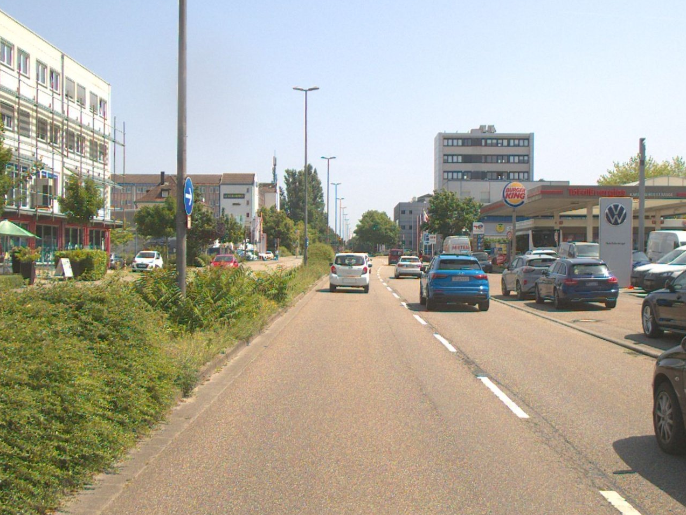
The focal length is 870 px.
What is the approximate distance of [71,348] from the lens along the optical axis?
5332 millimetres

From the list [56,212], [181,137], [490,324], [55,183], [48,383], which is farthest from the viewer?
[56,212]

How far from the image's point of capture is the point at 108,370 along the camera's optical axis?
618 centimetres

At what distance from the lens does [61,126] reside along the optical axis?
5910cm

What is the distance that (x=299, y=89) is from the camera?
161ft

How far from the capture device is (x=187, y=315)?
1403 centimetres

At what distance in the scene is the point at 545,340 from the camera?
17151mm

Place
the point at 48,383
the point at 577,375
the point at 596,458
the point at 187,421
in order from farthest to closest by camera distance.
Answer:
the point at 577,375, the point at 187,421, the point at 596,458, the point at 48,383

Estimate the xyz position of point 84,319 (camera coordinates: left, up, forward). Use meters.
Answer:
(1.88, -0.43, 6.33)

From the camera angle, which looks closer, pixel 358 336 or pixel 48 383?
pixel 48 383

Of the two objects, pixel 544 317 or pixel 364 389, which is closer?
pixel 364 389

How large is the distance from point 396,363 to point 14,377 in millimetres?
9006

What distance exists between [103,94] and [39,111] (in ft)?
46.3

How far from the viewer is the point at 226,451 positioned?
6980 millimetres

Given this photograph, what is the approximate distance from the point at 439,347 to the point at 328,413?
686 centimetres

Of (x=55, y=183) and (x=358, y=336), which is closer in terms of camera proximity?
(x=358, y=336)

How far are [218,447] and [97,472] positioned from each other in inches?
59.8

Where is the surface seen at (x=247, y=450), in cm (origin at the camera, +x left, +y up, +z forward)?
(77, -147, 697)

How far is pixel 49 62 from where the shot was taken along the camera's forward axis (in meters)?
56.8

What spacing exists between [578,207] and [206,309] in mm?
64711

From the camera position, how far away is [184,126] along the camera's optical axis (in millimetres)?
14192

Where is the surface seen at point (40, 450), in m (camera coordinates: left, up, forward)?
(1.59, -0.96, 4.58)

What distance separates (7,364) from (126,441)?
232 cm
